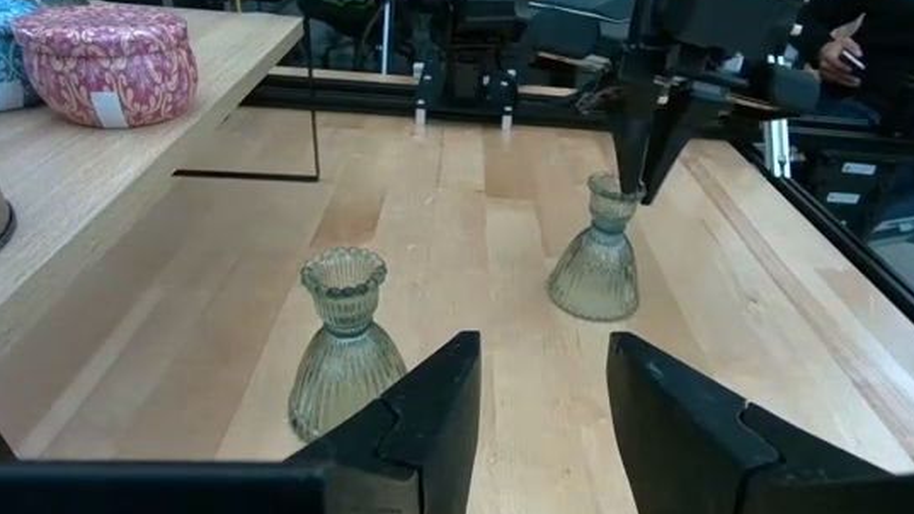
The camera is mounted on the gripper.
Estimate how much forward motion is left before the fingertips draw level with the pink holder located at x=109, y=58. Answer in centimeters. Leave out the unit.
13.7
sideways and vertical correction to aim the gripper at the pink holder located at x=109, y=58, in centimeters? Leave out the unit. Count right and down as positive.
[-16.4, -5.6]
